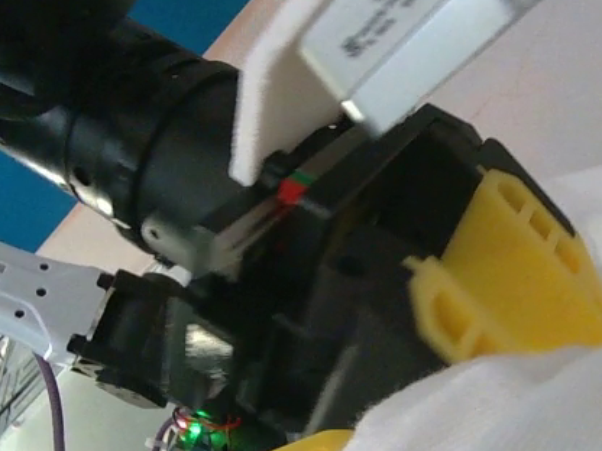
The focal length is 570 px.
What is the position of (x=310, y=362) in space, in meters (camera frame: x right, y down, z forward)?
(0.002, 0.030, 0.125)

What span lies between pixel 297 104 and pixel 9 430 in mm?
879

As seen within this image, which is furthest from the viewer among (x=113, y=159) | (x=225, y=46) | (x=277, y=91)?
(x=225, y=46)

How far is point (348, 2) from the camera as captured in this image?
3.97 inches

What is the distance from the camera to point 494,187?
150 mm

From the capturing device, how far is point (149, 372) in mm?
391

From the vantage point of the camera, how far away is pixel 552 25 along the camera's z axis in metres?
0.442

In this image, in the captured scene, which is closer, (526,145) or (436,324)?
(436,324)

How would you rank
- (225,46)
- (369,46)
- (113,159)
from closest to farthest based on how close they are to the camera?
(369,46) < (113,159) < (225,46)

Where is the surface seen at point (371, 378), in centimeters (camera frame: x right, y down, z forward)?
(1.4, 3.0, 10.9)

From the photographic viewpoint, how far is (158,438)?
523 millimetres

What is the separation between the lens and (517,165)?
16.1 cm

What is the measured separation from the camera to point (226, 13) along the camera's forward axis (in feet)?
2.030

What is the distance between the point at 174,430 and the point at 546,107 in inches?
16.03

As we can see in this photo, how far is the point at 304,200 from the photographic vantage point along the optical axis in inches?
4.71

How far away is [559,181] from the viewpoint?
0.354 m

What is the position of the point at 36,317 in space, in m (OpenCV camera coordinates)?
(-0.166, 0.059, 0.374)

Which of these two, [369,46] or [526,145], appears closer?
[369,46]

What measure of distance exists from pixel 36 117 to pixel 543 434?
5.69 inches

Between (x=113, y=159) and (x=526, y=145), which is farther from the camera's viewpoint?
(x=526, y=145)

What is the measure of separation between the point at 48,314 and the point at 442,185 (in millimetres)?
305

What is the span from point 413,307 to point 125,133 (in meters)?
0.087

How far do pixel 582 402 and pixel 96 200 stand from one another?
135mm
